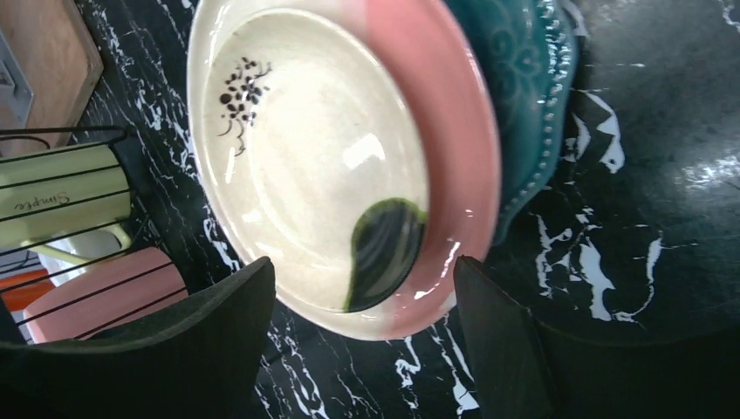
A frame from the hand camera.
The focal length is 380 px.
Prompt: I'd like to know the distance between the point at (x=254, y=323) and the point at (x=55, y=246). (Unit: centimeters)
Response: 32.9cm

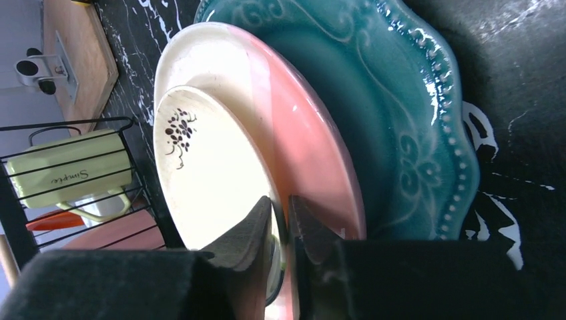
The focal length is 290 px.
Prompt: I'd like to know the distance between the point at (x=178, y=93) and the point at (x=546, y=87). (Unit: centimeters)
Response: 17.7cm

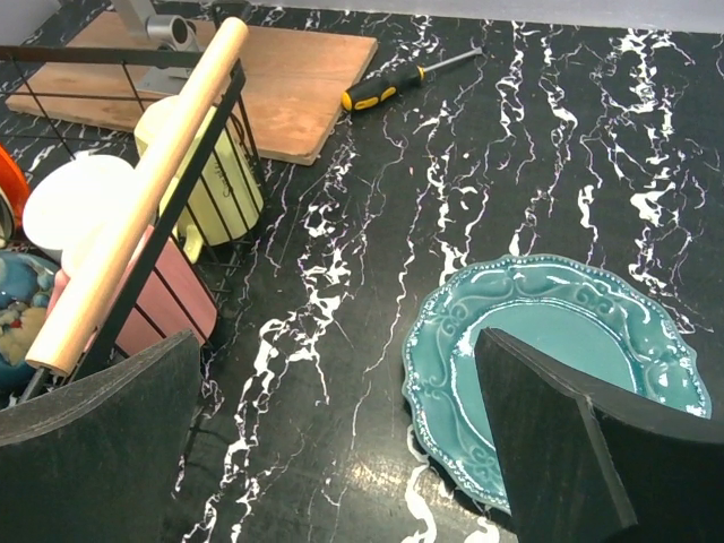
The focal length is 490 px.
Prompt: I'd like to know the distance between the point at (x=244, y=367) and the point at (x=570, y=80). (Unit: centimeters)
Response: 47.4cm

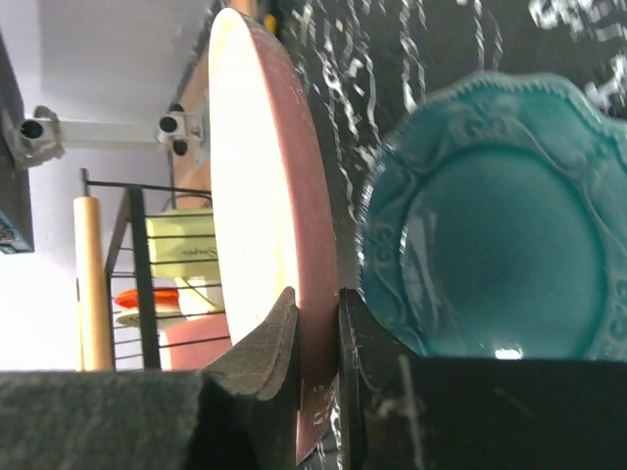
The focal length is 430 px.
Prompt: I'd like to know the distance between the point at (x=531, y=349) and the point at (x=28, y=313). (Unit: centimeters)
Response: 92.9cm

